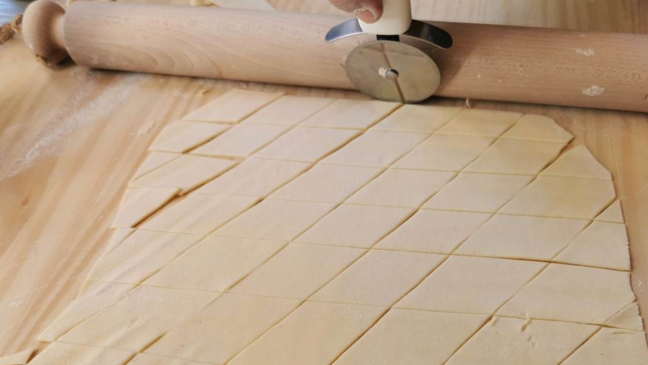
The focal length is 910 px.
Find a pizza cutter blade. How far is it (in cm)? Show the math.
Pixel: (392, 71)
Edges: (345, 60), (439, 81)
Size in the image = √((439 − 345)² + (81 − 60)²) = 96 px
True size ≈ 6.4 cm
Distance = focal length × true size / size in the image = 910 × 6.4 / 96 = 60.7 cm
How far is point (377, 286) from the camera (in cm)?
53.0
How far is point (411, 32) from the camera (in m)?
0.57
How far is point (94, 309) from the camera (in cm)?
53.4
